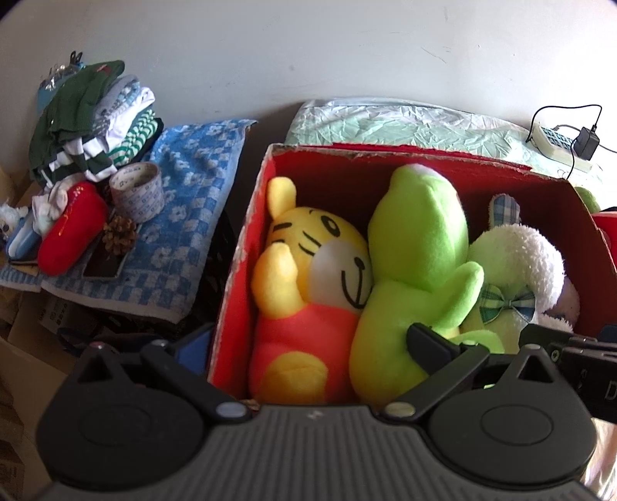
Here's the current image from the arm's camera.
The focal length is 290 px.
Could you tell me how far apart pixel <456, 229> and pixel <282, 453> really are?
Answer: 15.8 cm
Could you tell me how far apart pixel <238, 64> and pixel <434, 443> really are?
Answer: 63.7 cm
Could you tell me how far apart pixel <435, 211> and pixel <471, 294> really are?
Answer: 5.2 cm
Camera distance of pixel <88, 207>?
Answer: 32.6 cm
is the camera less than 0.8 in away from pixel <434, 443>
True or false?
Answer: False
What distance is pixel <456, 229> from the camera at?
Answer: 16.2 cm
